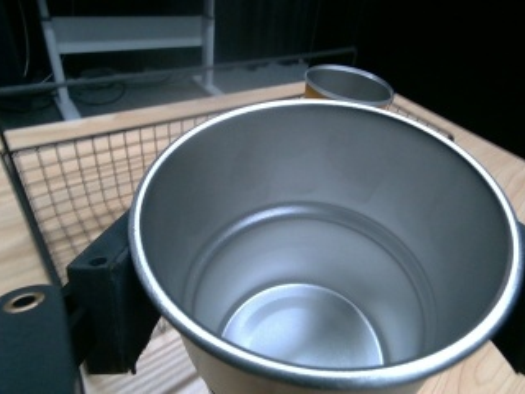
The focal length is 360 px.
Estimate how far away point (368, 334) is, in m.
0.12
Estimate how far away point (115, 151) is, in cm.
39.1
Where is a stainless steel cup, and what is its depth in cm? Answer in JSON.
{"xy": [327, 243], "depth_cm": 12.8}
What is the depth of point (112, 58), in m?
1.99
